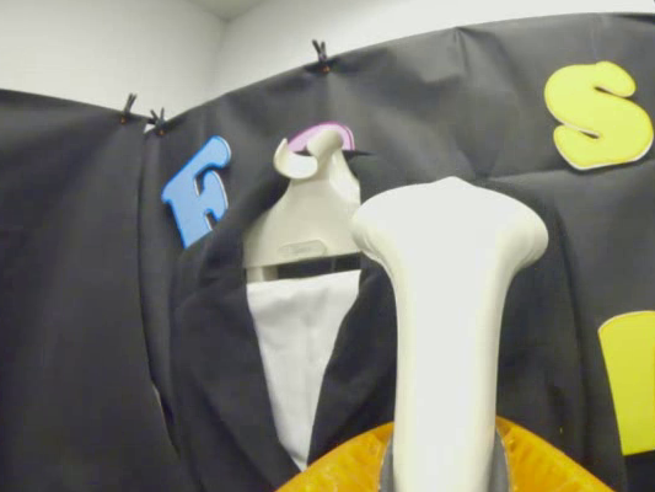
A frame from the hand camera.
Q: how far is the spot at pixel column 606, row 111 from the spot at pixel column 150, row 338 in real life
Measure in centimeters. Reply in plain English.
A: Measured in 3D, the distance from the spot at pixel column 150, row 338 to the spot at pixel column 606, row 111 is 115.0 centimeters.
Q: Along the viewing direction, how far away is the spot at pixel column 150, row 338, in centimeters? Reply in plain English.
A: The spot at pixel column 150, row 338 lies at roughly 91.2 centimeters from the camera.
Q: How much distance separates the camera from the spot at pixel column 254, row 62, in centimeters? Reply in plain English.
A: The camera sees the spot at pixel column 254, row 62 at a depth of 163.2 centimeters.
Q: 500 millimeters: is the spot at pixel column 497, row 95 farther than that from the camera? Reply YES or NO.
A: YES.
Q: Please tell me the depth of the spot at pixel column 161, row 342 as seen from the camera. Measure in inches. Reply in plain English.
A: The z-distance from the camera to the spot at pixel column 161, row 342 is 35.7 inches.
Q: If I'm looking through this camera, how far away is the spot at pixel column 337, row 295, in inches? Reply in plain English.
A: In this image, the depth of the spot at pixel column 337, row 295 is roughly 11.4 inches.
